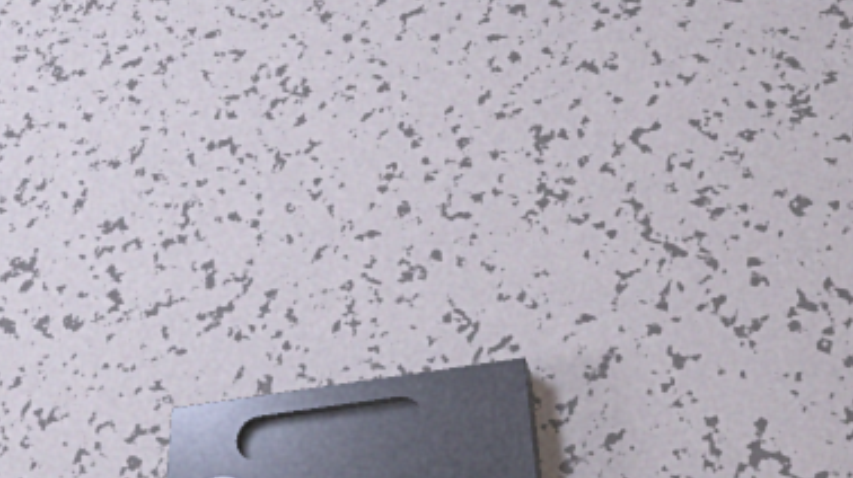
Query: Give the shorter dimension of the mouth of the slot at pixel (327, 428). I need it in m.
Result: about 0.016 m
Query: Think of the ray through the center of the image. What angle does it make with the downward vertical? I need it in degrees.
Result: about 33 deg
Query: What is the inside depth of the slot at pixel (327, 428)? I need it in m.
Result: about 0.005 m
